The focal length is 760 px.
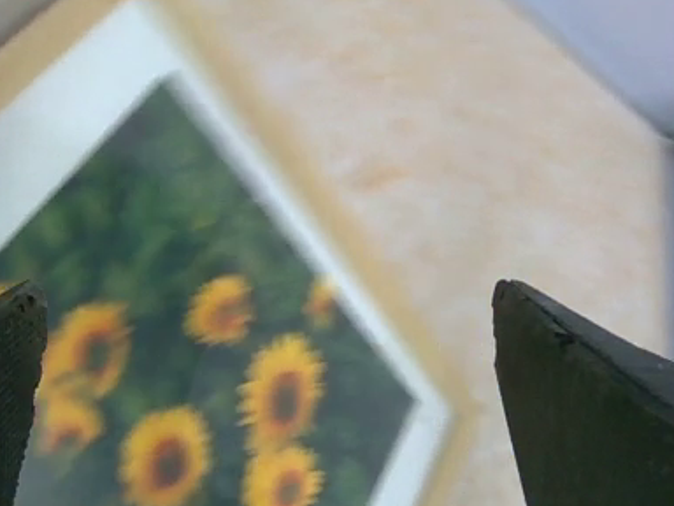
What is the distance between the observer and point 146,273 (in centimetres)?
40.6

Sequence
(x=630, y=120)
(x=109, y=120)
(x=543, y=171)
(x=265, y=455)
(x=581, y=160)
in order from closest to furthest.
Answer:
(x=109, y=120) → (x=265, y=455) → (x=543, y=171) → (x=581, y=160) → (x=630, y=120)

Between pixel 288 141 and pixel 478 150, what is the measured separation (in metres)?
0.239

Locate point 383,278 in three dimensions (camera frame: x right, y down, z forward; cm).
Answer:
(3.3, 1.8, 57.2)

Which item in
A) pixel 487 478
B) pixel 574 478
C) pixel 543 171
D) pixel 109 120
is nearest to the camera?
pixel 574 478

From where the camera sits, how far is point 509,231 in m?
0.715

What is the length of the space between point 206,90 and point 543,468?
0.372 meters

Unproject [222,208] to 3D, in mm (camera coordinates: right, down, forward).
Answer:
(-70, -27, 450)

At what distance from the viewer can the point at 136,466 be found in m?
0.392

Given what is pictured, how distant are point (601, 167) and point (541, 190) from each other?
141mm

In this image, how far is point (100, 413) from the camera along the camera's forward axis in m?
0.379

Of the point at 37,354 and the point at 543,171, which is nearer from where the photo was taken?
the point at 37,354

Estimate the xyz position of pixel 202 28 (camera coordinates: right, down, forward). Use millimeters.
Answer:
(-87, -144, 476)

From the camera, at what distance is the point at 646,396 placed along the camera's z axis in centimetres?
9.4

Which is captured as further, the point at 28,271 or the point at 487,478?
the point at 487,478

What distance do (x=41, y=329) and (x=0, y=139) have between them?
9.51 inches

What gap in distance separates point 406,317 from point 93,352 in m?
0.267

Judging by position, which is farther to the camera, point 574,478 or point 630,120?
point 630,120

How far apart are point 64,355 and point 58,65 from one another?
14.8 centimetres

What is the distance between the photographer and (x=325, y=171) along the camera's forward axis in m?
0.547

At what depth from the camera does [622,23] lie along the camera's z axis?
0.842 m

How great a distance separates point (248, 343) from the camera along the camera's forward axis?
0.455 metres

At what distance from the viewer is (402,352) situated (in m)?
0.572
